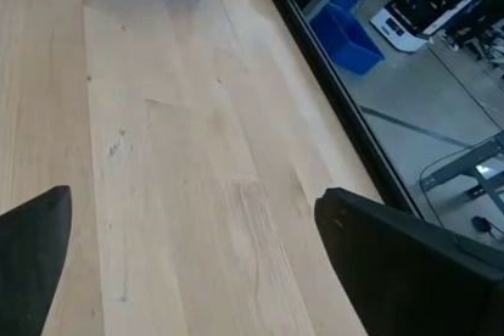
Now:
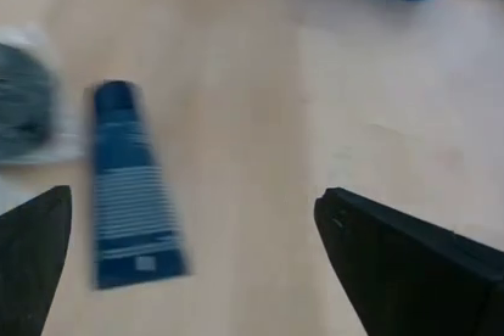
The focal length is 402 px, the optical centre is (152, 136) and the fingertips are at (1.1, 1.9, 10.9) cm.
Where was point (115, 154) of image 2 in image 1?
out of view
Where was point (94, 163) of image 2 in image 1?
out of view
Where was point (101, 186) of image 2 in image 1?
out of view
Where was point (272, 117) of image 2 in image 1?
[53, 98]
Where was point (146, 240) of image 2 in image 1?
out of view
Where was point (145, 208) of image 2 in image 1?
out of view
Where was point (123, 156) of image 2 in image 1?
out of view
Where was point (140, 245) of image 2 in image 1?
out of view
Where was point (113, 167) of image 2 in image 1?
out of view
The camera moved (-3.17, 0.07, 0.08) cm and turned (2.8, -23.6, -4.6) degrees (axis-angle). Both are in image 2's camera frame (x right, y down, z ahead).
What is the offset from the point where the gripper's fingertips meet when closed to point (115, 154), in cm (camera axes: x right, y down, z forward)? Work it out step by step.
Match in image 1: out of view, so can't triangulate
Depth ≈ 19.1 cm
Right of the camera = (x - centre x) × depth / focal length = (115 - 152) × 19.1 / 402 = -1.8 cm
Down from the camera = (y - centre y) × depth / focal length = (154 - 136) × 19.1 / 402 = 0.9 cm
Offset = (right, down, depth) - fingertips = (-1.8, 0.9, 19.1) - (1.1, 1.9, 10.9) = (-2.9, -1.0, 8.2) cm
Would closing now pinch that exact spot? no
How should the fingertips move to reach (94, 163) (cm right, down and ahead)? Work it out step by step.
Match in image 1: out of view, so can't triangulate
Depth ≈ 19.5 cm
Right of the camera = (x - centre x) × depth / focal length = (94 - 152) × 19.5 / 402 = -2.8 cm
Down from the camera = (y - centre y) × depth / focal length = (163 - 136) × 19.5 / 402 = 1.3 cm
Offset = (right, down, depth) - fingertips = (-2.8, 1.3, 19.5) - (1.1, 1.9, 10.9) = (-3.9, -0.6, 8.6) cm
Would closing now pinch that exact spot? no
